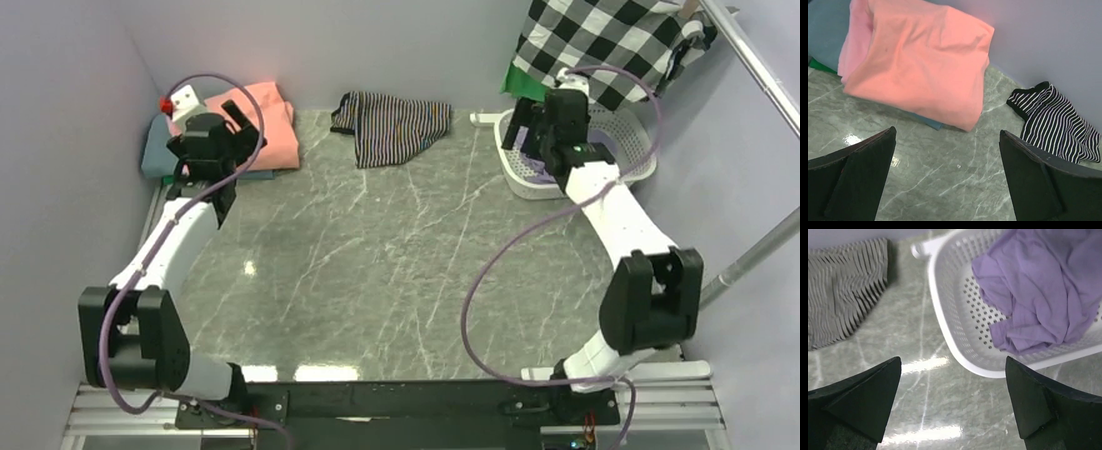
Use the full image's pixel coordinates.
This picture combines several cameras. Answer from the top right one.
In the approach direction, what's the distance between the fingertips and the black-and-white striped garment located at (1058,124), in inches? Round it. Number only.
7
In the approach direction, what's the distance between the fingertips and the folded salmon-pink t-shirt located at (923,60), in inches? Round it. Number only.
7
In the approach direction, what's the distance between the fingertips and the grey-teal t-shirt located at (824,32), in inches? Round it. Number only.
8
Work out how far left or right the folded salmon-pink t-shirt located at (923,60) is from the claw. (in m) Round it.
0.05 left
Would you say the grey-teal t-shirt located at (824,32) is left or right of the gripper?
left
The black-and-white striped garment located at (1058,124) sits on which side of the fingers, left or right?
right
